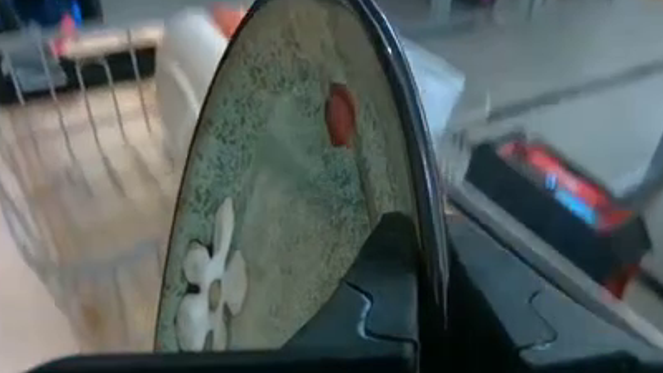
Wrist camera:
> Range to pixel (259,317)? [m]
0.164 metres
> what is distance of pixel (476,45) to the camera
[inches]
117.2 inches
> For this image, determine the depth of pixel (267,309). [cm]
16.0 centimetres
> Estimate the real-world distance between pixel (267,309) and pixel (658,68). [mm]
3343 millimetres
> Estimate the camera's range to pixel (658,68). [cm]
283.1 centimetres
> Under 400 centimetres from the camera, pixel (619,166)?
yes
